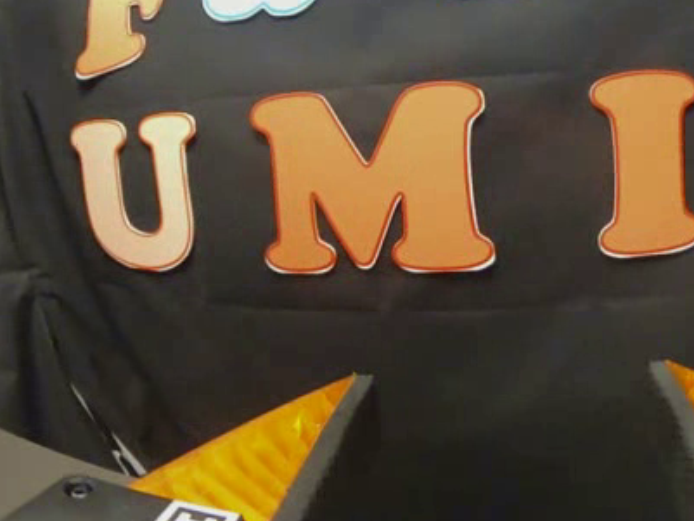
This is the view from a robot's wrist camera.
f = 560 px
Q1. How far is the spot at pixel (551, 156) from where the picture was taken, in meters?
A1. Around 0.759 meters

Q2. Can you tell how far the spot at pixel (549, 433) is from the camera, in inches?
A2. Around 34.1 inches

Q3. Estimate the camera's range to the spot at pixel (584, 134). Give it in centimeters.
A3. Around 73.9 centimeters

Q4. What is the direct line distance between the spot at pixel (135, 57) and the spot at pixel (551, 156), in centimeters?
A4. Around 75.0 centimeters

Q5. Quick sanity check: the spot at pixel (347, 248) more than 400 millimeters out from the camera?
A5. Yep

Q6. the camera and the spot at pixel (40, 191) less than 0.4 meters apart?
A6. Nope

